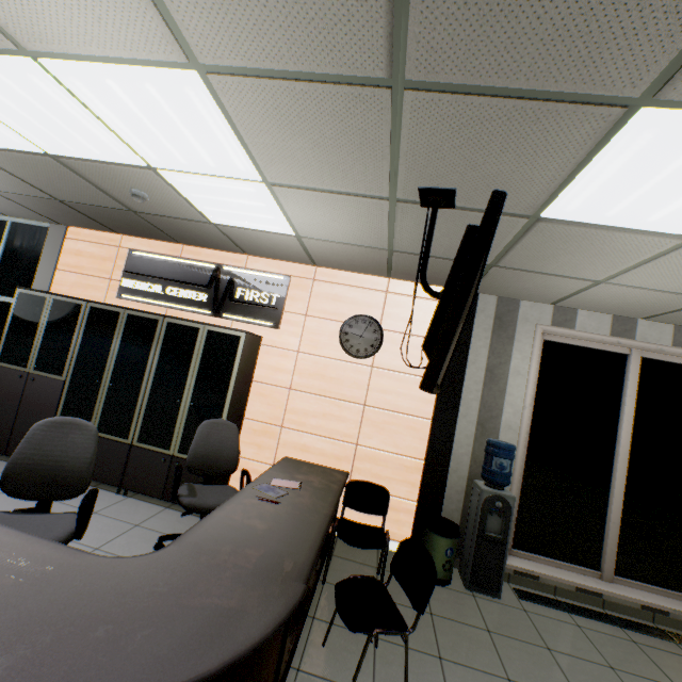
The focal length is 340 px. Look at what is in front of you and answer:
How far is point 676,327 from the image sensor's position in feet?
13.2

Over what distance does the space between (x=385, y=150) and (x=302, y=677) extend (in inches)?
131

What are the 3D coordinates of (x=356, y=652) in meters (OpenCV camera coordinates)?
(0.11, 2.26, 2.47)

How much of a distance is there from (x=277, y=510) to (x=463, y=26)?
3069 mm

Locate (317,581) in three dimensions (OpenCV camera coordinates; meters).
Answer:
(-0.22, 2.21, 3.13)

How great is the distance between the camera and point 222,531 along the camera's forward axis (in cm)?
226

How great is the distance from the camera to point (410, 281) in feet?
14.5

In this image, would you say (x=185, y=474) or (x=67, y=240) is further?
(x=67, y=240)

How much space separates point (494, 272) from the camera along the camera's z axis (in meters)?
3.52

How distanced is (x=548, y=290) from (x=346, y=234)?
2.29 meters

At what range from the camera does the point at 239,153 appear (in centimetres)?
235

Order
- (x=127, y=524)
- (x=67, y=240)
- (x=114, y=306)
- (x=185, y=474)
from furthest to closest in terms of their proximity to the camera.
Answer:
(x=67, y=240)
(x=114, y=306)
(x=185, y=474)
(x=127, y=524)

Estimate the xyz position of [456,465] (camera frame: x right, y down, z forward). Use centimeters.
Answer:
(140, 151, 414)

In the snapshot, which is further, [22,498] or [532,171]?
[22,498]

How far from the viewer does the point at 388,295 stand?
4.48m

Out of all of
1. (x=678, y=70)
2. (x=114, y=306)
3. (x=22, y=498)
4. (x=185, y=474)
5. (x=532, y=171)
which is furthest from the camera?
(x=114, y=306)

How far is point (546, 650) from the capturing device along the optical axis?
291 cm

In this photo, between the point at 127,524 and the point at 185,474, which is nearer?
the point at 127,524

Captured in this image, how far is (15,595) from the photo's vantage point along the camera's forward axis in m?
1.43

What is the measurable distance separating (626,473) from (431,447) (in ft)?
7.45

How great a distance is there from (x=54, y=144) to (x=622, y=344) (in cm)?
604

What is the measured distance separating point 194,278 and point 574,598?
6071mm

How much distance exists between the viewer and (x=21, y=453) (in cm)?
239
